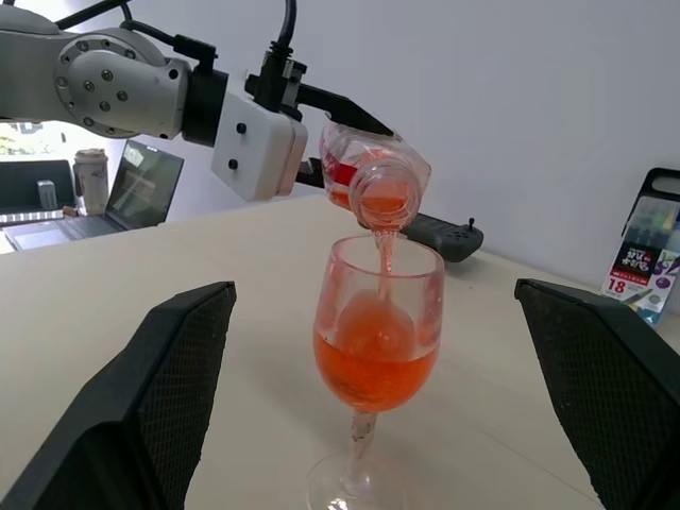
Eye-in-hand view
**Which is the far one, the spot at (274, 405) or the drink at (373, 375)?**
the spot at (274, 405)

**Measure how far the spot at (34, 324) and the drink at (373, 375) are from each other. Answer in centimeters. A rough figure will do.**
approximately 39 centimeters

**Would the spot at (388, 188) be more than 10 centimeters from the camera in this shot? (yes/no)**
yes

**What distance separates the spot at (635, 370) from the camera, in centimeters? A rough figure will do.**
approximately 6 centimeters

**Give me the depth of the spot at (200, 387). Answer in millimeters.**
approximately 78 millimeters

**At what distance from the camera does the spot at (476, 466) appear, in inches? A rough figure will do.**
approximately 12 inches

